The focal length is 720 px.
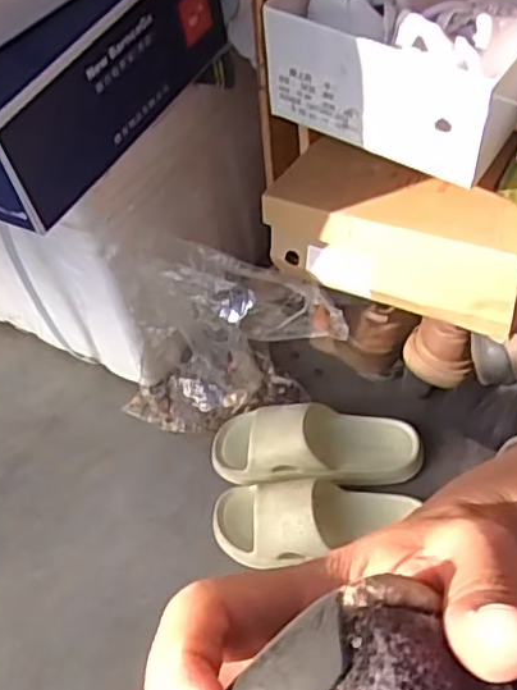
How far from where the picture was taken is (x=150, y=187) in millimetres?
819

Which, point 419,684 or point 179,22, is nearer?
point 419,684

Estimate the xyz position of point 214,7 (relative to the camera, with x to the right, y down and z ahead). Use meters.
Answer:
(-0.041, -0.327, 0.733)

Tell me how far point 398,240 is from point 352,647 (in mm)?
543

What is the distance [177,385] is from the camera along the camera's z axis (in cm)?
92.1

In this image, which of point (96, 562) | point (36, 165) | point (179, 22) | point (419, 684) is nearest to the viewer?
point (419, 684)

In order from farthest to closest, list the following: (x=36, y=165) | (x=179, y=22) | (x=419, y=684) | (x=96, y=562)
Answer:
1. (x=96, y=562)
2. (x=179, y=22)
3. (x=36, y=165)
4. (x=419, y=684)

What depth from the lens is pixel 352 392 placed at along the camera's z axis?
956 mm

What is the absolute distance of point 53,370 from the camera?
99.5cm

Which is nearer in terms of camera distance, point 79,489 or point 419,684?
point 419,684

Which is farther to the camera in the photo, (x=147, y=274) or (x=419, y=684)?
(x=147, y=274)

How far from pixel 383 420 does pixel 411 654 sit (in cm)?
74.8

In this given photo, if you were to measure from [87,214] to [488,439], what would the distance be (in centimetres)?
51.7

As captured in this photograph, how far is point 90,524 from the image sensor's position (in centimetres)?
84.5

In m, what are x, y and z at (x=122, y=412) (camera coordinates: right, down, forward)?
(-0.176, 0.090, 0.947)

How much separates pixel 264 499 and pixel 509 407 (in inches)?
11.98

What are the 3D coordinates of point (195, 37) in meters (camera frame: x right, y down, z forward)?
(-0.061, -0.301, 0.742)

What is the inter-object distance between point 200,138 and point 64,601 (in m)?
0.533

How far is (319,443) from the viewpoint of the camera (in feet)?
2.790

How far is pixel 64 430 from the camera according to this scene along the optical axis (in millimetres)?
936

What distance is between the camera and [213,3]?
731mm

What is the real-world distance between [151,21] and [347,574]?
1.963 feet

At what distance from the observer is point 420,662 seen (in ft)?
0.486
